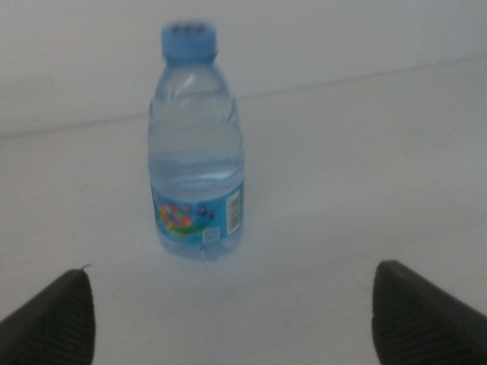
Horizontally, the bottle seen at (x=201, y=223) is offset from the gripper to the left.
Depth-wise, along the approach, the bottle lies in front of the fingers by 17.7 centimeters.
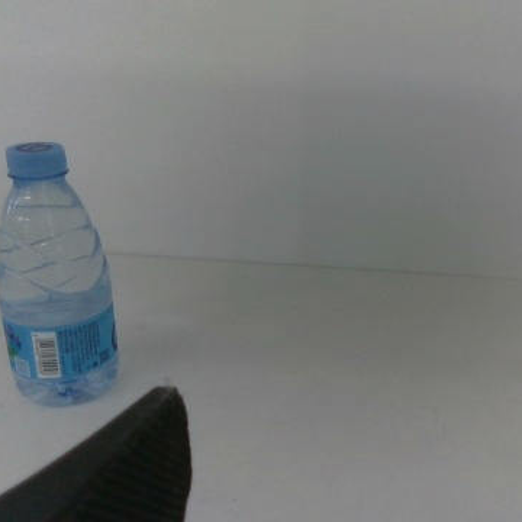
Horizontally, the bottle is offset from the gripper to the left.
Depth-wise, along the approach, the bottle lies in front of the fingers by 26.4 centimeters.
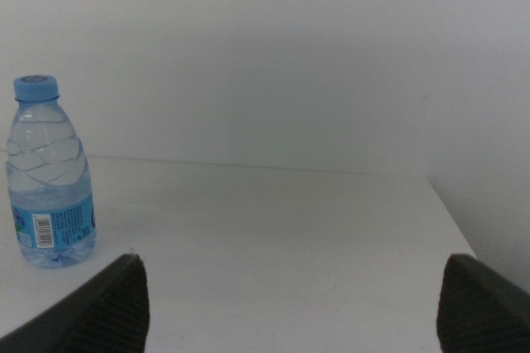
Horizontally, the bottle is offset from the gripper to the left.
Depth-wise, along the approach, the bottle lies in front of the fingers by 26.4 centimeters.
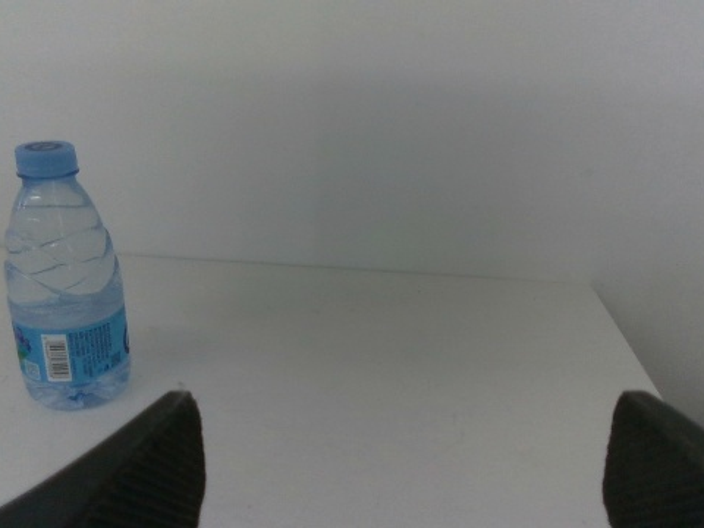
Horizontally, the bottle is offset from the gripper to the left.
Depth-wise, along the approach, the bottle lies in front of the fingers by 26.3 centimeters.
